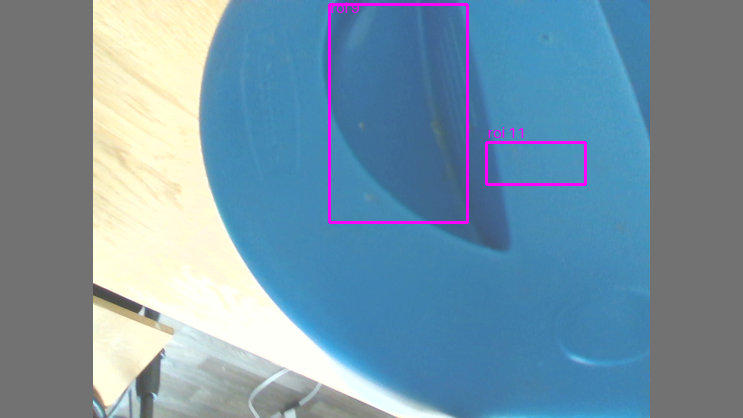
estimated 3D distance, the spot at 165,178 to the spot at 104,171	38 millimeters
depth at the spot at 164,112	350 millimeters
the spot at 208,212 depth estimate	399 millimeters
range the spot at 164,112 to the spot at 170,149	27 millimeters
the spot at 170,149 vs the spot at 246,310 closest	The spot at 170,149
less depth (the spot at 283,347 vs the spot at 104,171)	The spot at 104,171
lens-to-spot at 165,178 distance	376 millimeters
